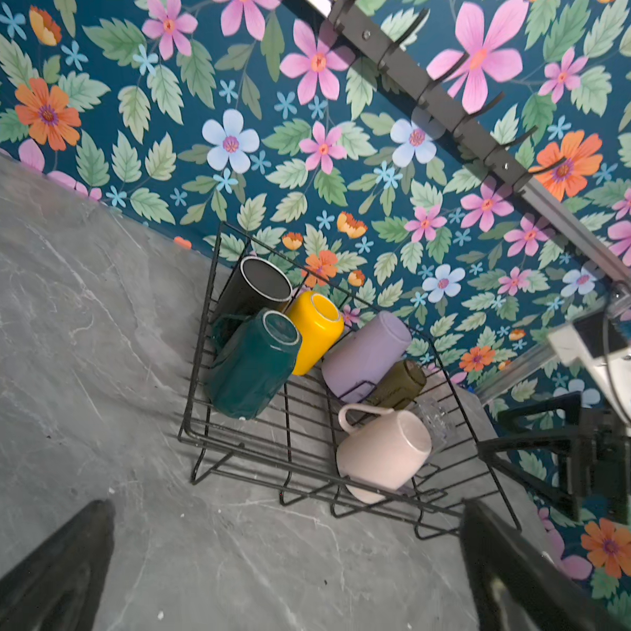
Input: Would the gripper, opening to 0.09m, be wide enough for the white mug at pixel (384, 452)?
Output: No.
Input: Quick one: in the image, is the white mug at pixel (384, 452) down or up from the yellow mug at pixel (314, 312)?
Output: Down.
